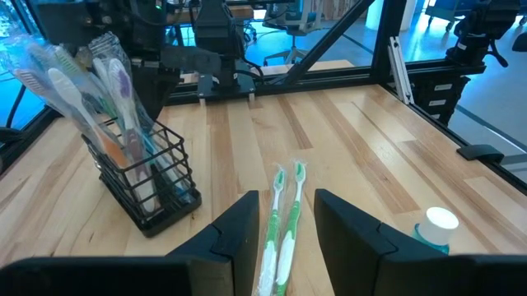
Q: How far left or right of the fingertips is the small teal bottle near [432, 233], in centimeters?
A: right 12 cm
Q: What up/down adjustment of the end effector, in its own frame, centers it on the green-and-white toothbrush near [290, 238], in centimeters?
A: down 13 cm
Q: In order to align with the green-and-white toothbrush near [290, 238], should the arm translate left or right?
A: right
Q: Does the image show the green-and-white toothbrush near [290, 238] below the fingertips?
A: yes
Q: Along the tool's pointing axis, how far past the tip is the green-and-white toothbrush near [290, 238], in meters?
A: 0.14 m
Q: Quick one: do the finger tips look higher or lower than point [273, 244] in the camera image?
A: higher
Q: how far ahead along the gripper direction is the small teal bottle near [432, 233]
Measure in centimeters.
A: 7 cm
